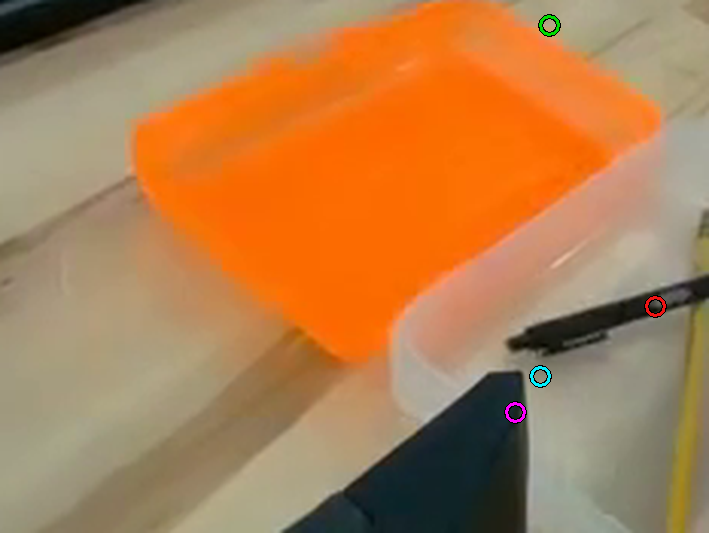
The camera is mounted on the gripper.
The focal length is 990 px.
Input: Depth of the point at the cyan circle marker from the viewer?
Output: 14.7 in
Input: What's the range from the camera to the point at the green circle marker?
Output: 22.3 in
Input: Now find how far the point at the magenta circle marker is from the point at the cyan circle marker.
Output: 11.3 in
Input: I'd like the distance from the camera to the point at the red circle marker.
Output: 15.6 in
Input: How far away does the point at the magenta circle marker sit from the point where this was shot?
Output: 3.7 in
